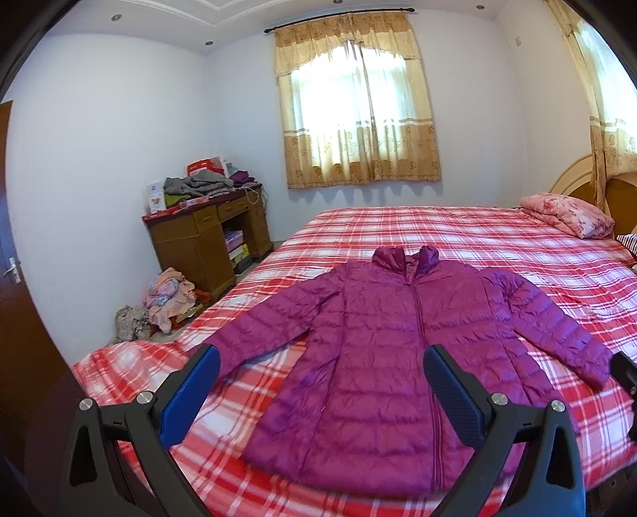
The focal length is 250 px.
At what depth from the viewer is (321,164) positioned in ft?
7.671

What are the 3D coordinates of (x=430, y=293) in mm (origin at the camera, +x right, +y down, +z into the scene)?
(216, 43, 473)

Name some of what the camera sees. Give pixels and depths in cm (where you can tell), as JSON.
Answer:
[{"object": "wooden desk", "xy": [207, 239], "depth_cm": 182.8}, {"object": "red plaid bed", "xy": [498, 243], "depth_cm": 73.6}, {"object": "door", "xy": [12, 278]}, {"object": "magenta quilted puffer jacket", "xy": [382, 358], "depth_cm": 34.7}, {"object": "pink folded quilt", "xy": [565, 215]}]

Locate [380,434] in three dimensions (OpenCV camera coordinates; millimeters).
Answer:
(66, 190, 239)

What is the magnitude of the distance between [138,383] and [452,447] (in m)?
0.504

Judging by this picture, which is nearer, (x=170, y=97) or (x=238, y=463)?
(x=238, y=463)

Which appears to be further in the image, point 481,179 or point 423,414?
point 481,179

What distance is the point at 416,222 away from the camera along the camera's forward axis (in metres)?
1.059

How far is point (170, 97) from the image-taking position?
5.570ft

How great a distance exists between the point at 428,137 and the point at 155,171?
2555 millimetres

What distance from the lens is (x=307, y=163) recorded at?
93.33 inches

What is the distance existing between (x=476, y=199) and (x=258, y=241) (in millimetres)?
2284

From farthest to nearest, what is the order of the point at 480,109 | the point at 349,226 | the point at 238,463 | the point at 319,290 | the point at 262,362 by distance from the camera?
the point at 480,109 > the point at 349,226 > the point at 319,290 > the point at 262,362 > the point at 238,463

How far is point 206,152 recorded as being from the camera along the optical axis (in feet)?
7.787

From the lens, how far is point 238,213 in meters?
2.238

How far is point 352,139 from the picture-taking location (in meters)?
2.150

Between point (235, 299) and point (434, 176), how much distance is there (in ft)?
7.089

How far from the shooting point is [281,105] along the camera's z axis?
84.57 inches
